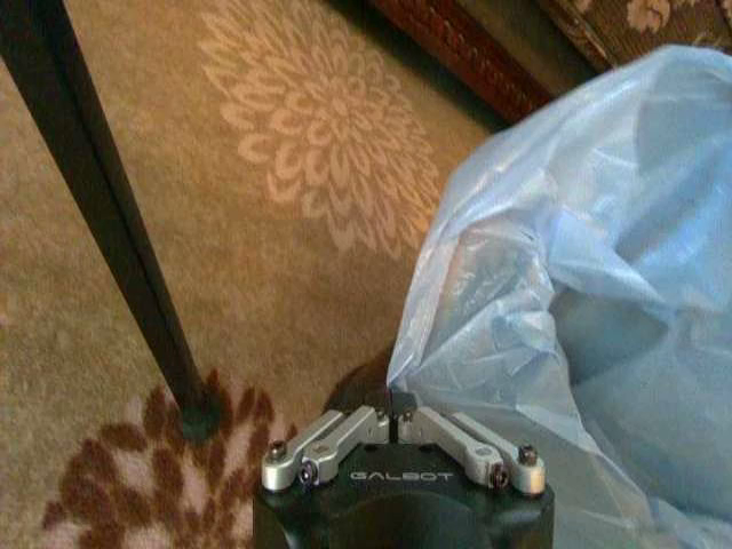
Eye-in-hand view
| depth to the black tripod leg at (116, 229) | 6.7in |
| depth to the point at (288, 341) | 16.2in |
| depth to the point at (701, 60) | 8.1in |
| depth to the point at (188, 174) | 16.4in |
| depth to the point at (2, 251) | 11.5in |
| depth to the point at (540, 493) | 4.8in |
